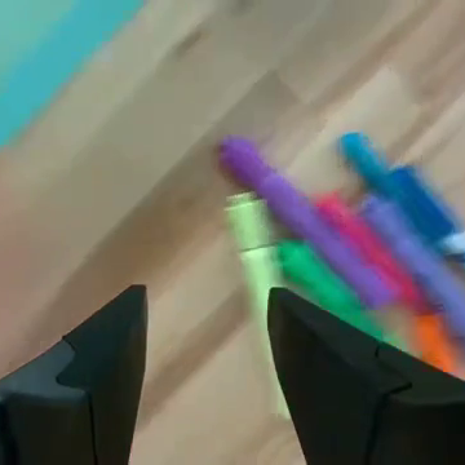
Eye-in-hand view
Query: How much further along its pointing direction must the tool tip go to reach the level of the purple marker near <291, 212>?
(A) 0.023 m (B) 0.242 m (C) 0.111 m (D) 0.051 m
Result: (C)
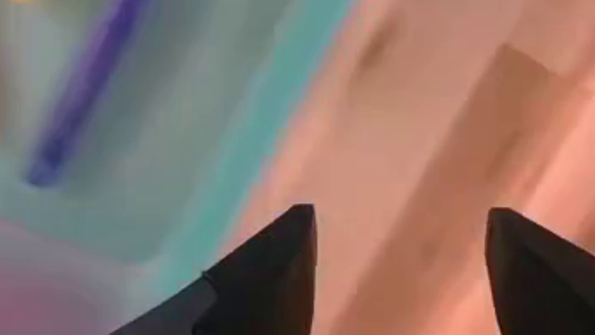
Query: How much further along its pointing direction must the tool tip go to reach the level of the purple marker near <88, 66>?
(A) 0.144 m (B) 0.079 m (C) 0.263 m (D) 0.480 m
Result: (B)
